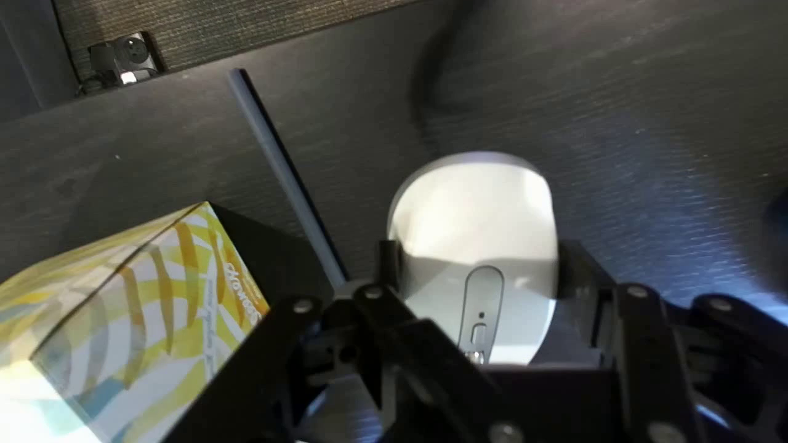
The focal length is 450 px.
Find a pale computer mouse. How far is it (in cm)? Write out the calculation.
Location: (471, 222)
Edge pixels: (402, 258), (557, 258)
Size in the image = 557 - 402 = 155 px
Physical size: about 5.2 cm
Distance = focal length * physical size / size in the image = 450 * 5.2 / 155 = 15.1 cm
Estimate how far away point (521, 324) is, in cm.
15.7
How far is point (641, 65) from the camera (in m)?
0.212
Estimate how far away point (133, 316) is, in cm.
17.1
